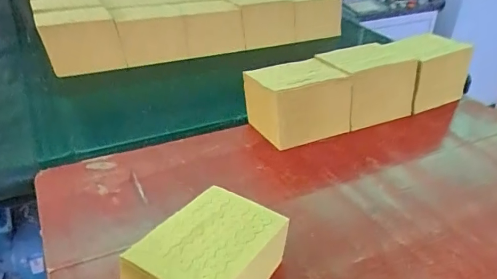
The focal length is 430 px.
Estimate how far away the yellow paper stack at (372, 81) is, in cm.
86.9
